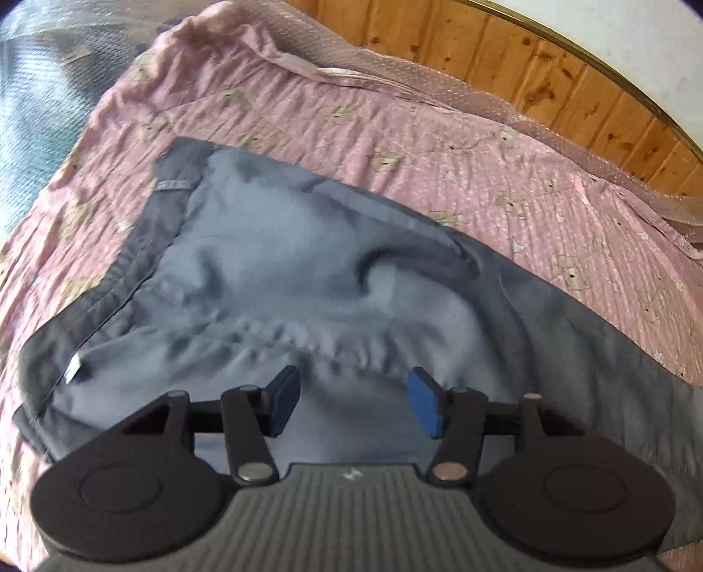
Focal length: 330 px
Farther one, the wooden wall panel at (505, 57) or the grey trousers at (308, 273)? the wooden wall panel
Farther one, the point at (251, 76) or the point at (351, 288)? the point at (251, 76)
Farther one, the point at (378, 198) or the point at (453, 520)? the point at (378, 198)
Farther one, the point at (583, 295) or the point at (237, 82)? the point at (237, 82)
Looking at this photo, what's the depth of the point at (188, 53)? 34.2 centimetres
